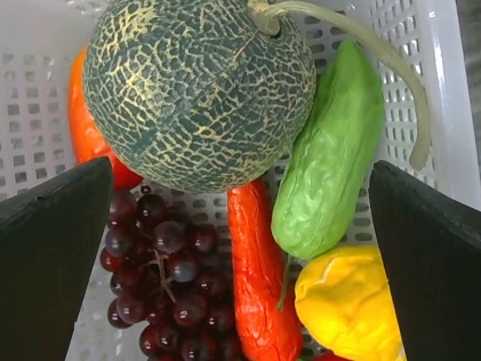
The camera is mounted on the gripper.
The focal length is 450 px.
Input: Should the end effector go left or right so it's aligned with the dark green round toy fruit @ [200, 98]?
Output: Left, no doubt.
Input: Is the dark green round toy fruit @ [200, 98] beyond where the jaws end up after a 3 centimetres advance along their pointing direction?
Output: yes
